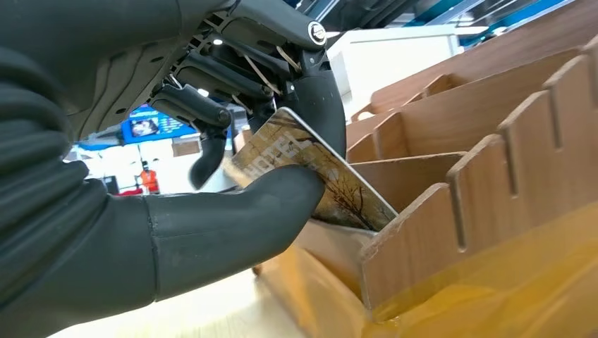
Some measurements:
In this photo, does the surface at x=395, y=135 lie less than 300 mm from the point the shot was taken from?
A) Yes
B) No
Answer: A)
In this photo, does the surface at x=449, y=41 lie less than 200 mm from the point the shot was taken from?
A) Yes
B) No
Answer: B)
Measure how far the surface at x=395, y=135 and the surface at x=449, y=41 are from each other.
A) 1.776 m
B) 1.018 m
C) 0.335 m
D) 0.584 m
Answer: C)
